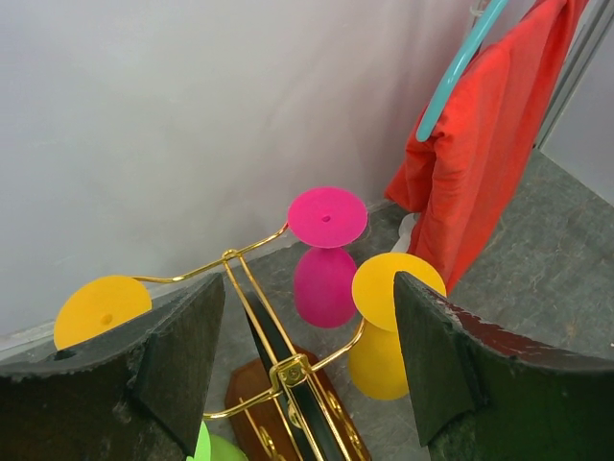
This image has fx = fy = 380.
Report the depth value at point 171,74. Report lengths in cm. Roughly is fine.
Roughly 38 centimetres from the viewpoint.

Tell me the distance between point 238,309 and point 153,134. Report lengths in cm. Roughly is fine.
Looks like 30 centimetres.

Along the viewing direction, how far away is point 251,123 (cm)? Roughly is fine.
It's about 46 centimetres away.

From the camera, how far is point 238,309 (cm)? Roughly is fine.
Its depth is about 59 centimetres.

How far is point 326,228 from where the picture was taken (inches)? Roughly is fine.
I'd estimate 14 inches.

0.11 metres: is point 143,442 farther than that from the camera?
nope

